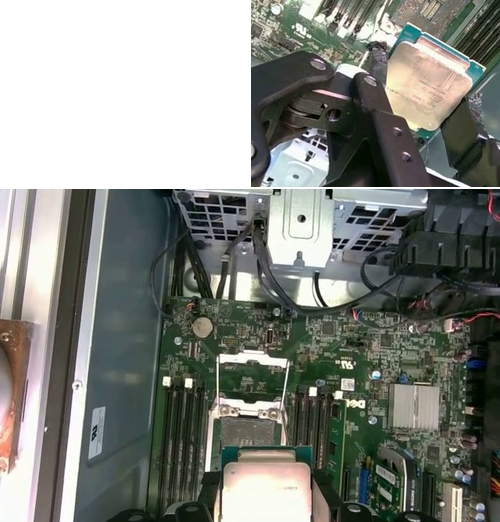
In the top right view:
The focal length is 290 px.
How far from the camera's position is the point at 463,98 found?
5.74 inches

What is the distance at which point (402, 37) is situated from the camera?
0.14m

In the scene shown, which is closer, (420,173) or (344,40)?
(420,173)

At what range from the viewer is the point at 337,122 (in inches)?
4.21

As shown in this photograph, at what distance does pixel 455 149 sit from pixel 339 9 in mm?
188

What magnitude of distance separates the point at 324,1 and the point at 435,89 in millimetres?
148

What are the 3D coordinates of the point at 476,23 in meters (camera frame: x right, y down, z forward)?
(0.095, -0.066, 0.272)

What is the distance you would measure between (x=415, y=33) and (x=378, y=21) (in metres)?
0.15

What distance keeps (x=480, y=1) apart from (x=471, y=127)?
0.17 m

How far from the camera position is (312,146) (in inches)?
10.96

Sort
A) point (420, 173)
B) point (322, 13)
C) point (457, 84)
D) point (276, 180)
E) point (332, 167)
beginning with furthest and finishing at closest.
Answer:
point (276, 180)
point (322, 13)
point (457, 84)
point (332, 167)
point (420, 173)

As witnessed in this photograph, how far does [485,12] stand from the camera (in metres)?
0.27

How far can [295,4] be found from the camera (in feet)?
0.93

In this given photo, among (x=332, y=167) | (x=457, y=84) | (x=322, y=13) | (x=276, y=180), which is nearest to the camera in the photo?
(x=332, y=167)

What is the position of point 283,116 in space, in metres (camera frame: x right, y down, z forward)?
(-0.031, 0.008, 0.101)

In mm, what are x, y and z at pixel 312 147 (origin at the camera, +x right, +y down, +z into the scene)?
(-59, 51, 278)

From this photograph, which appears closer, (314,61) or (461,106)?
(314,61)

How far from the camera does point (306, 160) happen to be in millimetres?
274

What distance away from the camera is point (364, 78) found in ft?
0.36

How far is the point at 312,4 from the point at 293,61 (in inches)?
7.75

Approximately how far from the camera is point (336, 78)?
0.11 metres

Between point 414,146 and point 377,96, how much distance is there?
28mm
